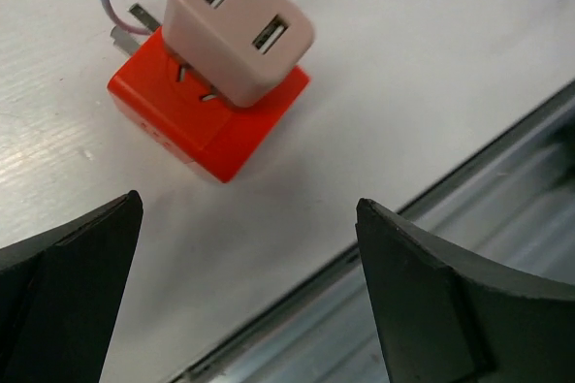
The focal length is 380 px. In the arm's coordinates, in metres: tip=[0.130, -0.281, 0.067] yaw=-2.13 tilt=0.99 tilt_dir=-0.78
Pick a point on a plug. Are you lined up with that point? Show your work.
Plug: at (231, 24)
Where the gripper would land if lowered vertically: (219, 200)
Offset right in the picture: about -0.018 m (measured in the arm's xy plane; from this camera angle, the point appears right of the landing spot)
Offset up in the picture: about 0.051 m
Picture right, in the arm's axes = (cos(yaw), sin(yaw)) = (cos(-2.13), sin(-2.13)) = (-0.531, -0.848)
Picture up, in the arm's axes = (-sin(yaw), cos(yaw)) = (0.848, -0.531)
Move = offset right * picture right + offset up * picture up = -0.018 * (-0.531, -0.848) + 0.051 * (0.848, -0.531) = (0.053, -0.012) m
New position = tip + move = (0.130, -0.281) + (0.053, -0.012) = (0.183, -0.293) m
Distance to move = sqrt(0.053^2 + (-0.012)^2) = 0.054 m
Lined up (within 0.02 m)? 0.054 >= 0.02, so no
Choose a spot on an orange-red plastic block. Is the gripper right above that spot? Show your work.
Orange-red plastic block: at (213, 136)
Where the gripper would land if lowered vertically: (219, 200)
Offset right in the picture: about -0.014 m
Offset up in the picture: about 0.026 m
Picture right, in the arm's axes = (cos(yaw), sin(yaw)) = (cos(-2.13), sin(-2.13)) = (-0.531, -0.848)
Picture up, in the arm's axes = (-sin(yaw), cos(yaw)) = (0.848, -0.531)
Move = offset right * picture right + offset up * picture up = -0.014 * (-0.531, -0.848) + 0.026 * (0.848, -0.531) = (0.029, -0.002) m
New position = tip + move = (0.130, -0.281) + (0.029, -0.002) = (0.159, -0.283) m
Distance to move = sqrt(0.029^2 + (-0.002)^2) = 0.029 m
Lined up (within 0.02 m)? 0.029 >= 0.02, so no
